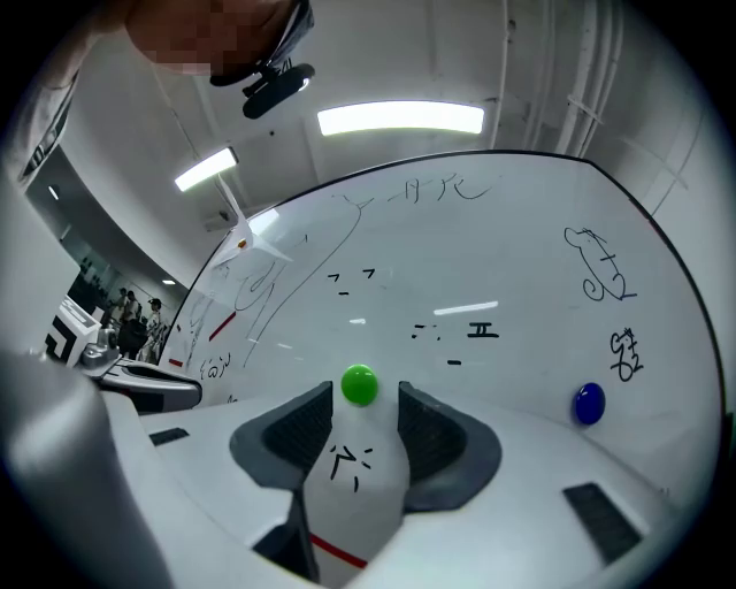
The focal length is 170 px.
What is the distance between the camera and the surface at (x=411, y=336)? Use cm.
13.9 cm
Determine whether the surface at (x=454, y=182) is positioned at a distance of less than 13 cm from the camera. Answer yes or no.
no
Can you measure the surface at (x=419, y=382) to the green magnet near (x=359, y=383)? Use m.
0.045 m
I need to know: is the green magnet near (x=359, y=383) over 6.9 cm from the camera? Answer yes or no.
yes
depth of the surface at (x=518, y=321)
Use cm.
11.2 cm
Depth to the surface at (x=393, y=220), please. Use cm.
23.0 cm
